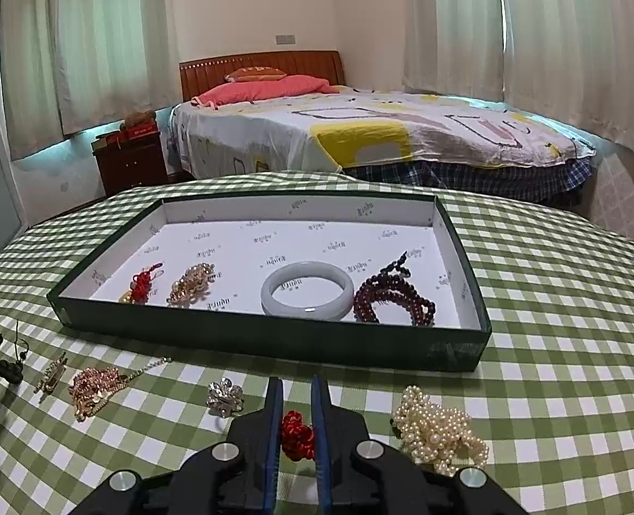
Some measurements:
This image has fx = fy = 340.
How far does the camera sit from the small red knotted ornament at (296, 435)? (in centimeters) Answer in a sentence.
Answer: The camera is separated from the small red knotted ornament at (296, 435) by 10.3cm.
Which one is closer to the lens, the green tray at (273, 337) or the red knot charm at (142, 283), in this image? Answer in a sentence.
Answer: Between the green tray at (273, 337) and the red knot charm at (142, 283), the one closer to the camera is the green tray.
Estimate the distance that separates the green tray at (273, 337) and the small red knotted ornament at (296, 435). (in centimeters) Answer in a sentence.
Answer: The green tray at (273, 337) and the small red knotted ornament at (296, 435) sit about 9.0cm from each other.
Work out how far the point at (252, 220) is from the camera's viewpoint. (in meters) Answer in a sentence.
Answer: The point at (252, 220) has a depth from the camera of 0.381m.
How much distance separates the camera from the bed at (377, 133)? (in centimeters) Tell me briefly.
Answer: The depth of the bed at (377, 133) is 61.9cm.
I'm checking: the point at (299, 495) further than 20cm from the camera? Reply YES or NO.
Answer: NO
